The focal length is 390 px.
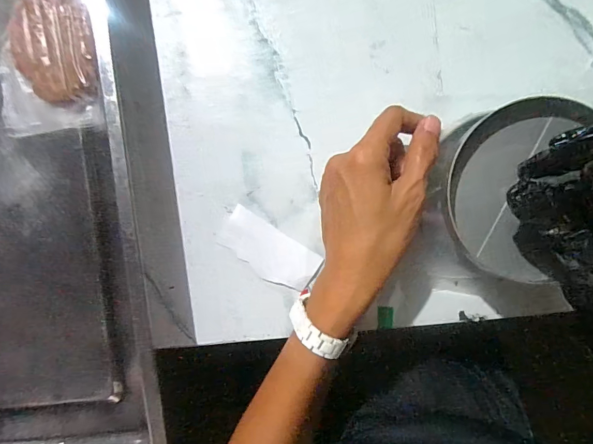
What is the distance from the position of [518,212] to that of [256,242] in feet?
0.608

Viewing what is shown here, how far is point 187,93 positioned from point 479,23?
22.6cm

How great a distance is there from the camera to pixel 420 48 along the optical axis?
0.991ft

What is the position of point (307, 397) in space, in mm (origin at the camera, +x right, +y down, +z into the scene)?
(8, 123, 266)

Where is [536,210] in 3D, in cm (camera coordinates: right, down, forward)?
(13.1, -0.6, 21.4)

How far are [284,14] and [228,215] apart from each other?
0.521ft

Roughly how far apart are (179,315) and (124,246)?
0.074m

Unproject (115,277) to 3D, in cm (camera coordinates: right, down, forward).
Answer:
(-15.2, 4.8, 32.7)

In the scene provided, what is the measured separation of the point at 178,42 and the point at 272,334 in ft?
0.797

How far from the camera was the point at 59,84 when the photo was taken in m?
0.313

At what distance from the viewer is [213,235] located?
0.319m

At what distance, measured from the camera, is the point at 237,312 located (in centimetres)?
31.6

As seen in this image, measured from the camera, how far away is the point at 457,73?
0.298m

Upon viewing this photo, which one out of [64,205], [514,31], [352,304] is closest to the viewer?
[352,304]

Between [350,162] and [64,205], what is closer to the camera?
[350,162]

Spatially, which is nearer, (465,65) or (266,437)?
(266,437)

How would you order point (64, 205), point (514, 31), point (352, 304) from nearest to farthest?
1. point (352, 304)
2. point (514, 31)
3. point (64, 205)

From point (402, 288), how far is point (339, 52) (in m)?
0.187

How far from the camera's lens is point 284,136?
0.309m

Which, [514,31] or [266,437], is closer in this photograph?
[266,437]

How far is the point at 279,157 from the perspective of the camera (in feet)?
1.020

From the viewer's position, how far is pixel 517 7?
294mm

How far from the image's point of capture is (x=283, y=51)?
309mm
